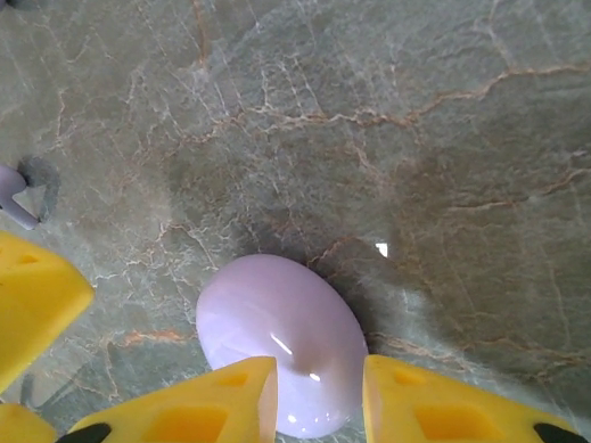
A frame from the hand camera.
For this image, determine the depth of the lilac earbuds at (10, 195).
That's 20.1 centimetres.
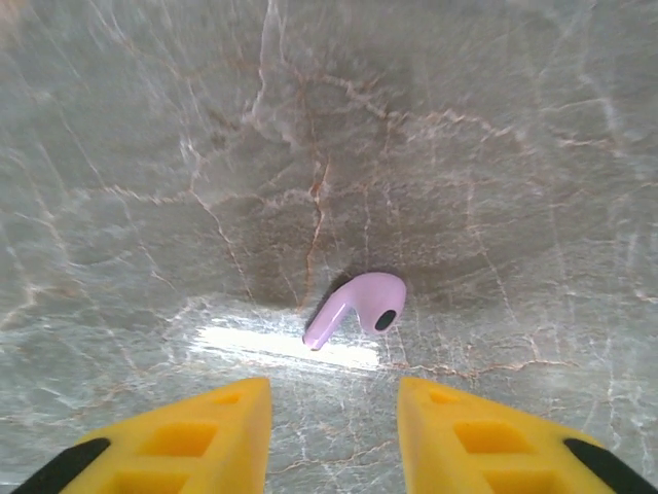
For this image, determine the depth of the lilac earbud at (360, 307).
That's 10.5 centimetres.
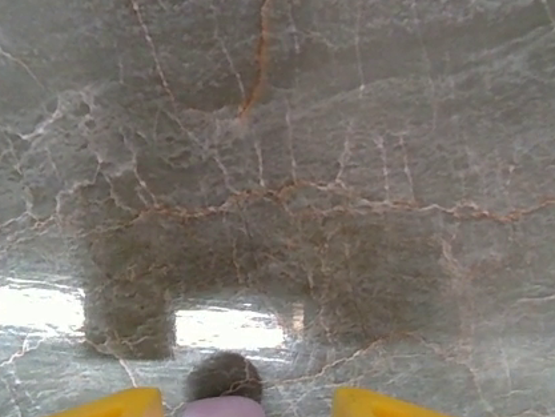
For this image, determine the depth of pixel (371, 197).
That's 9.7 centimetres.
